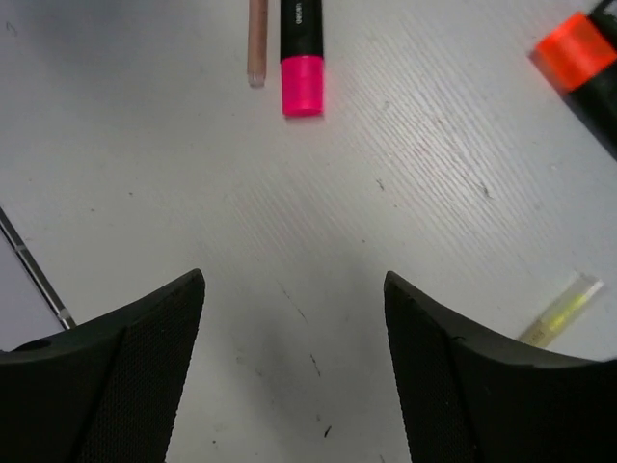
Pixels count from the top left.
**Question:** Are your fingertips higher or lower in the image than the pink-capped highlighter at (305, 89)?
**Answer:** In the image, the fingertips appear lower than the pink-capped highlighter at (305, 89).

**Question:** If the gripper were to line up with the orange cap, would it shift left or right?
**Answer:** Looks like right.

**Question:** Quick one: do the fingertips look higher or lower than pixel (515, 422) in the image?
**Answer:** In the image, the fingertips appear higher than pixel (515, 422).

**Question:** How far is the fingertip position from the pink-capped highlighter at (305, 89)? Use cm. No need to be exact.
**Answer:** 13 centimeters from the fingertips.

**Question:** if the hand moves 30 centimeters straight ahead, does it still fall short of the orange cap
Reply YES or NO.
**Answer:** NO

